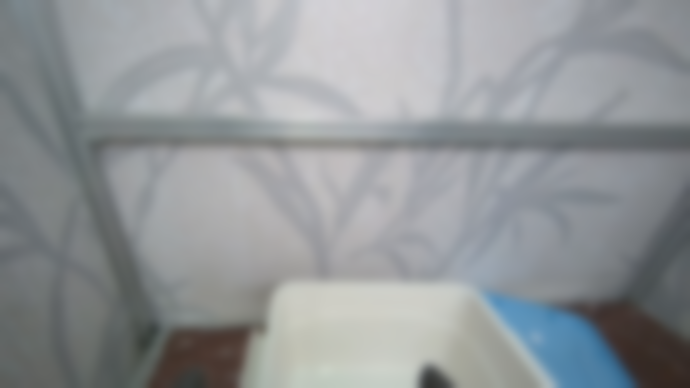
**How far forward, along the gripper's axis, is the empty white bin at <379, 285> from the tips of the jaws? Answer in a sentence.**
The remaining forward travel before the fingers are even with the empty white bin at <379, 285> is 287 mm.

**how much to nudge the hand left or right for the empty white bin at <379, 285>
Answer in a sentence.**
Taken left-right from the claw, the empty white bin at <379, 285> is located 112 mm right.

